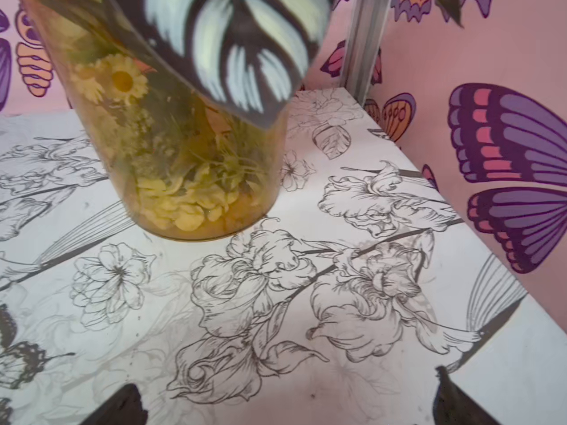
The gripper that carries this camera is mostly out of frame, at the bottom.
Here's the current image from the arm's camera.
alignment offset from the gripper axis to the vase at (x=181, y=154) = 6.9cm left, then 4.3cm up.
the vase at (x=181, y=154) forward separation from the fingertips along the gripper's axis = 12.8cm.
